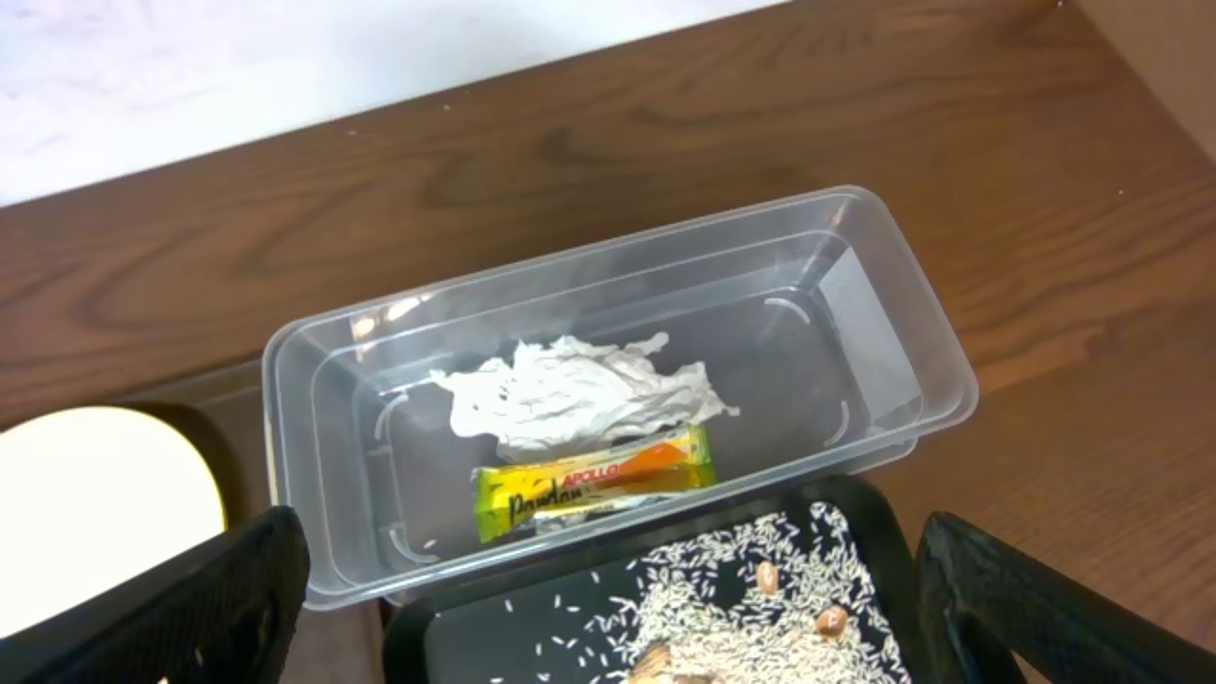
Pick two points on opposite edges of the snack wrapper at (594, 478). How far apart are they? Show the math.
Physical span ≈ 13.3 cm
Opposite edges: (476, 506), (709, 451)
Apparent span = √((709 - 476)² + (506 - 451)²) = 239 px
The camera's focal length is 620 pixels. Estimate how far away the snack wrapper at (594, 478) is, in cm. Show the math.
Distance from the camera = focal length × physical span / apparent span = 620 × 13.3 / 239 = 34.5 cm
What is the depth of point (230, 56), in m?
0.396
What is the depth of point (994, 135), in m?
0.465
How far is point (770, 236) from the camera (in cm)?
34.5
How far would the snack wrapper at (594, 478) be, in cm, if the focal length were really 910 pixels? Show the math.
Distance from the camera = focal length × physical span / apparent span = 910 × 13.3 / 239 = 50.6 cm
